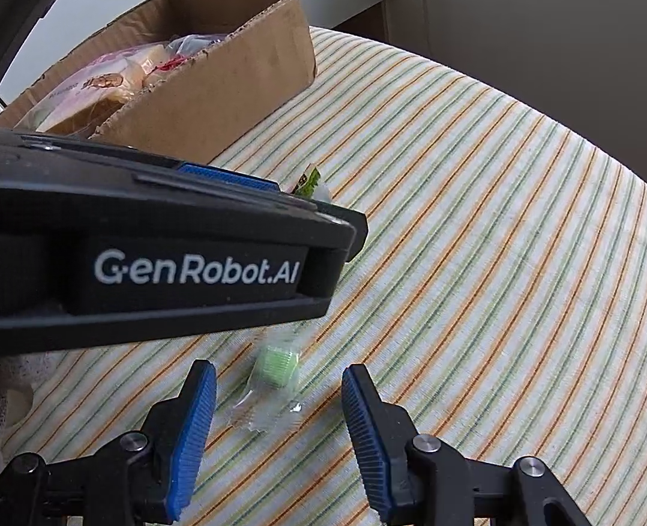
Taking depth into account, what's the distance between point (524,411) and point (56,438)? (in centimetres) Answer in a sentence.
The actual distance between point (524,411) and point (56,438) is close to 20.6 centimetres.
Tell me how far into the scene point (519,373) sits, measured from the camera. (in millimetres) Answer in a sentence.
Point (519,373) lies at roughly 121 millimetres from the camera.
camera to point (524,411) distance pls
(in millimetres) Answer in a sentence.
The range from the camera to point (524,411) is 114 millimetres.
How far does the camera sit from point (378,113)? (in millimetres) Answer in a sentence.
The distance between the lens and point (378,113) is 192 millimetres.
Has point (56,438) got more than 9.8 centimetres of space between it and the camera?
yes
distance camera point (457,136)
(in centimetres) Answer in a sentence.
Along the camera's viewing axis, point (457,136) is 17.8 centimetres out.
